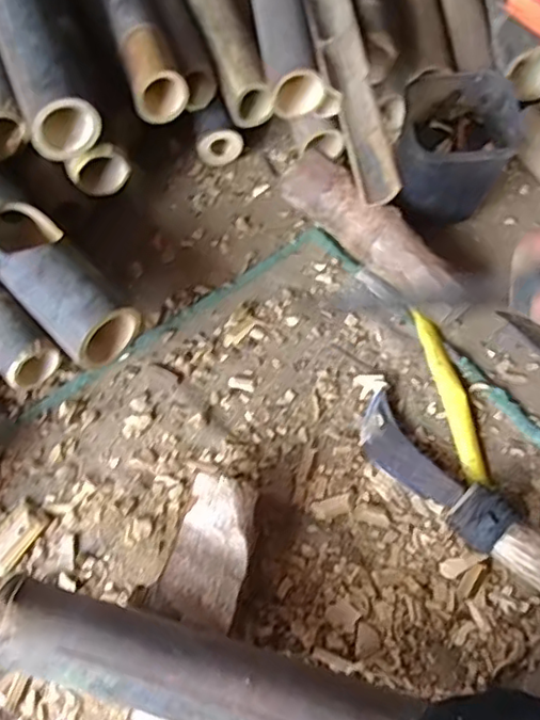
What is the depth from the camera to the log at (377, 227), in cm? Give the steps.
Opposite edges: (292, 163), (441, 285)
Real size parallel to the image plane ≈ 21.6 cm
Size in pixels = √((441 - 292)² + (285 - 163)²) = 193 px
Focal length ≈ 630 px
Depth = focal length × real size / size in pixels = 630 × 21.6 / 193 = 70.5 cm
